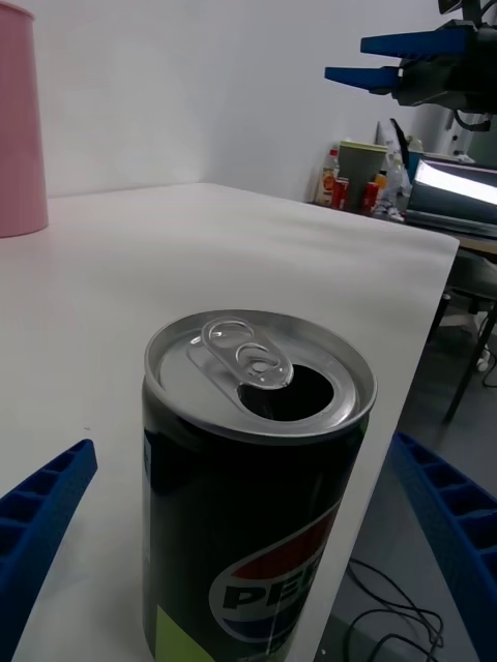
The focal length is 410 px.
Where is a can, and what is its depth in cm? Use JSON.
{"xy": [254, 476], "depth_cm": 7.5}
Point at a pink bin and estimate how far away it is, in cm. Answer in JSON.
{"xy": [21, 125], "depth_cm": 44.0}
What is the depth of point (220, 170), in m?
1.046
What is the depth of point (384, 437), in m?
0.238
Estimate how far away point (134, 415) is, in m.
0.225
